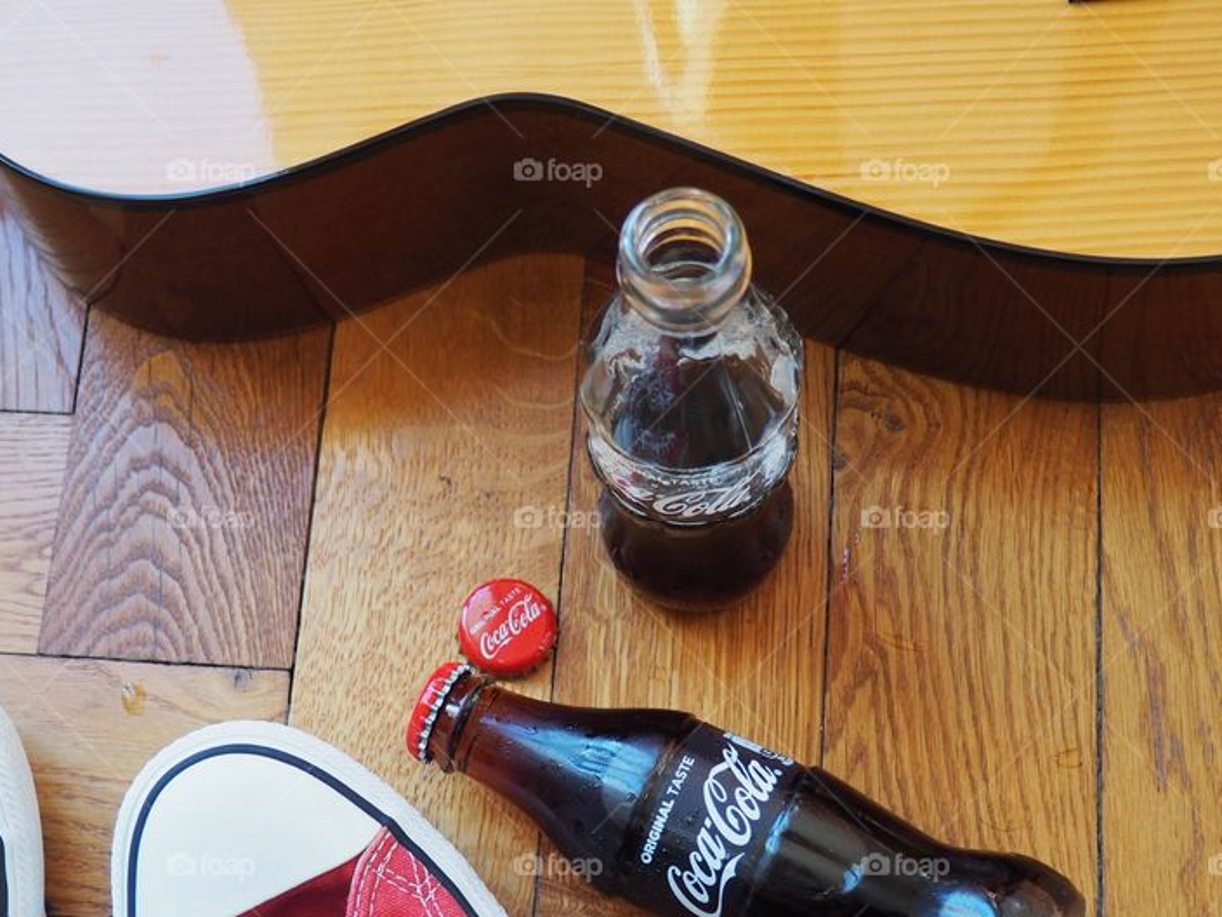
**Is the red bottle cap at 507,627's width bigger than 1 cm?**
Yes.

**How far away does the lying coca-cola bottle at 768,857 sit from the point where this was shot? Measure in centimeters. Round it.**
Around 66 cm.

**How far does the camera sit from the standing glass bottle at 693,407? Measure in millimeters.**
I'd say 632 mm.

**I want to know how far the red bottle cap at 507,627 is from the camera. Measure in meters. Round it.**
About 0.73 m.

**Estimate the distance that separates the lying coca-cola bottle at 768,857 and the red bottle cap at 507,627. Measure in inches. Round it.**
Close to 5 in.

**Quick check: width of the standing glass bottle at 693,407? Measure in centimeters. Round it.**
That'd be about 6 cm.

